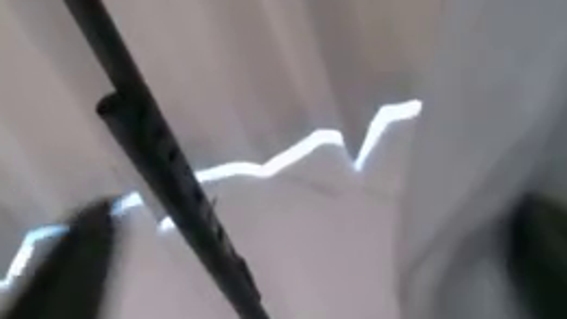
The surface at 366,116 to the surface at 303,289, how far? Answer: Roughly 1.2 ft
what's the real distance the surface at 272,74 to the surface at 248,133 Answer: Roughly 0.4 ft
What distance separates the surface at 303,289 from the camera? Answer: Roughly 4.0 ft
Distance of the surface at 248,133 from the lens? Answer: Roughly 4.5 ft
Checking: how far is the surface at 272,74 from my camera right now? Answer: Roughly 4.3 ft
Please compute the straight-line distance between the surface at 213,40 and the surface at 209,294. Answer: Roughly 1.5 ft
